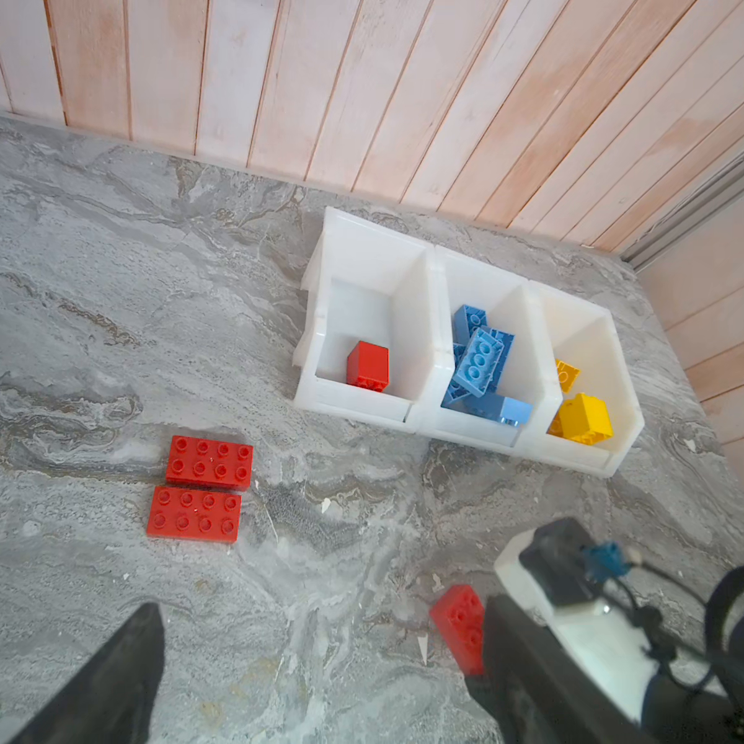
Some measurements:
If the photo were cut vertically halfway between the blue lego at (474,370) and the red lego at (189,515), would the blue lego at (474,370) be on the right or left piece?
right
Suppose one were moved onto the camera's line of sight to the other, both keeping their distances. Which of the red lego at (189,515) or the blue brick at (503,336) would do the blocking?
the red lego
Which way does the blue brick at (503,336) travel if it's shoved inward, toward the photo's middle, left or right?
left
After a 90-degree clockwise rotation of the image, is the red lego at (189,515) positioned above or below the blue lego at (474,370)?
above
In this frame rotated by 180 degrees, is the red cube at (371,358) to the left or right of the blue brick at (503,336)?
right
